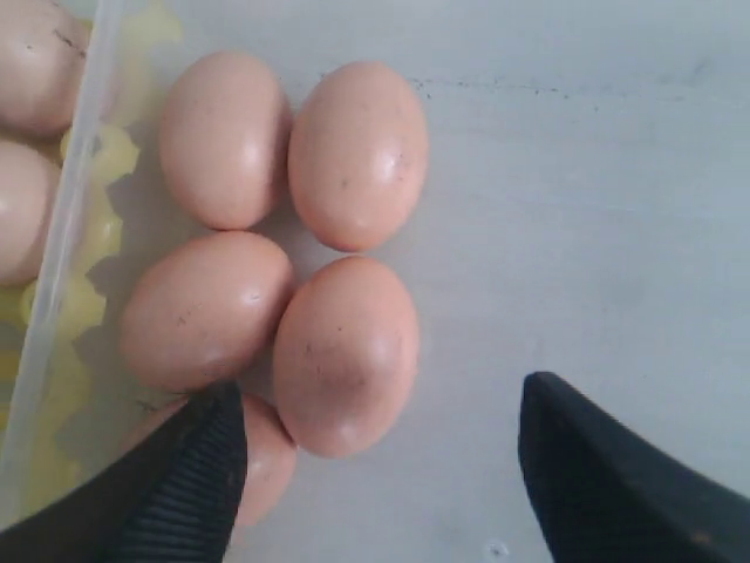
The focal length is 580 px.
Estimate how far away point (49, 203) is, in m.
0.163
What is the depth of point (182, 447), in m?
0.089
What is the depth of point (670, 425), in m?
0.182
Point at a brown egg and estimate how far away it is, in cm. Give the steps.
Location: (347, 337)
Edges: (337, 456), (353, 257)
Size in pixels = sqrt((353 - 337)^2 + (456 - 257)^2) = 200 px
True size ≈ 5.6 cm
Distance from the camera = focal length * true size / size in pixels = 580 * 5.6 / 200 = 16.2 cm
